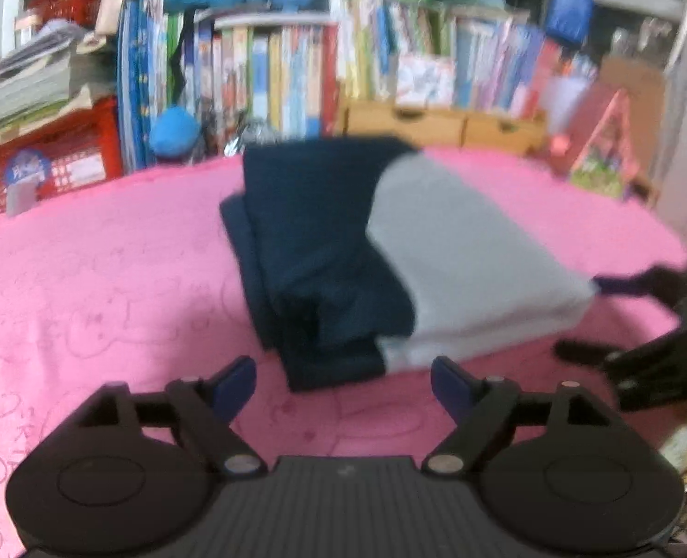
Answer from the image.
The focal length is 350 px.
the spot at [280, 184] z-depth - 28 centimetres.
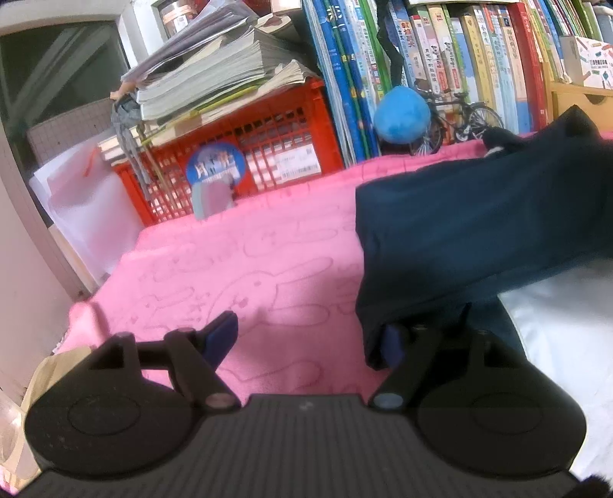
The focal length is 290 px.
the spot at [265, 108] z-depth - 34 centimetres.
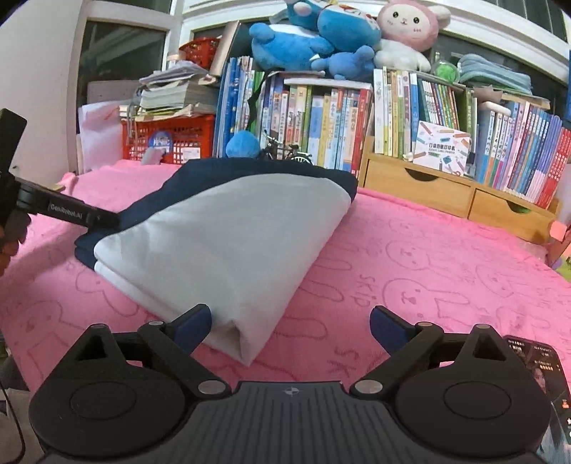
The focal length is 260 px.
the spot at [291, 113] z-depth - 57 centimetres.
